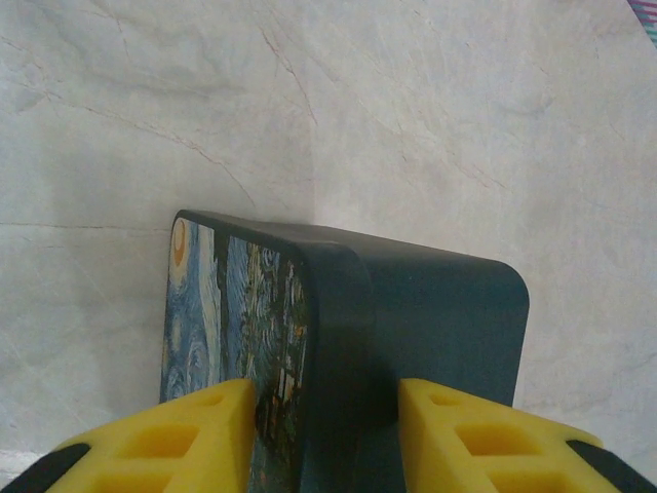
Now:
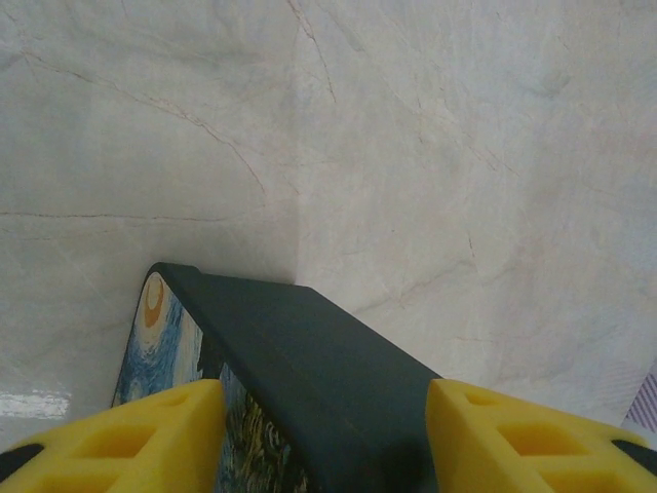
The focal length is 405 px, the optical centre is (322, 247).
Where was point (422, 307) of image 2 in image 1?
hidden
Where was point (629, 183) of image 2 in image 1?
[640, 199]
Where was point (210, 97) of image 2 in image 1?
[202, 124]
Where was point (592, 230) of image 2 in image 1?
[606, 248]
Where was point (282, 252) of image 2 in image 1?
hidden
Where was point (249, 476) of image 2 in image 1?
moved
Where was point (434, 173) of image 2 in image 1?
[422, 189]
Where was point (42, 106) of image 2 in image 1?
[60, 134]
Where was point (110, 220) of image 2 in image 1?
[115, 231]
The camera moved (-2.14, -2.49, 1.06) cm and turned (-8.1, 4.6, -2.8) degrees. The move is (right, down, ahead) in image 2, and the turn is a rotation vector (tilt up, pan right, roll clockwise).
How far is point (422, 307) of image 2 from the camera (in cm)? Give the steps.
Match in image 1: hidden, so can't triangulate
Depth ≈ 26.8 cm
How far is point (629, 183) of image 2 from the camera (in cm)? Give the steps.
Match in image 1: (640, 199)
Lens distortion: small
Corrected for the turn = (640, 199) rotated by (8.1, -4.6, 2.8) degrees = (600, 159)
Parallax in x = 600 - 629 = -29 px
Pixels from centre = 600 - 322 = 278 px
Depth = (focal length * move right - pixels from centre * move ahead) / parallax = (405 * (-2.14) - 278 * 1.06) / (-29) = (-866.7 - 294.68) / (-29) = -1161.38 / (-29) = 40.0 cm
